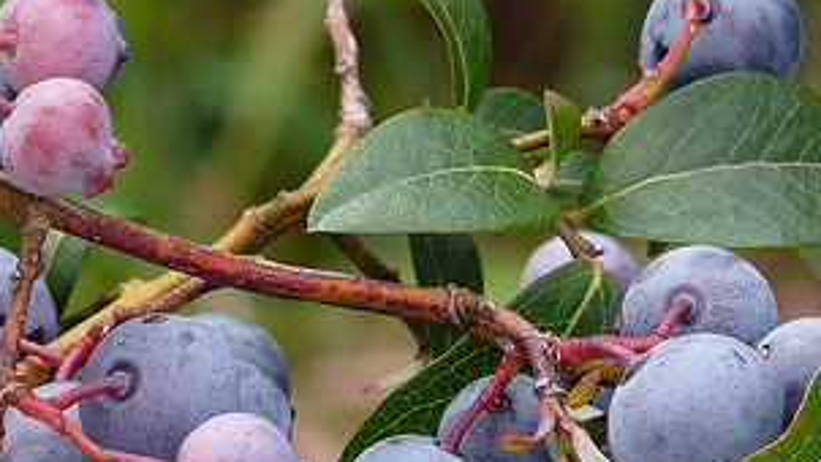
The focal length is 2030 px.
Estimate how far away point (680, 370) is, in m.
0.143
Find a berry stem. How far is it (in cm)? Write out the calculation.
Position in the image: (621, 343)
Opposite edges: (558, 362), (691, 311)
Apparent size = √((691 - 558)² + (362 - 311)²) = 142 px
True size ≈ 1.1 cm
Distance from the camera = focal length × true size / apparent size = 2030 × 1.1 / 142 = 15.7 cm
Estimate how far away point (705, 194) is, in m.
0.169
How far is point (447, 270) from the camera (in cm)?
18.4
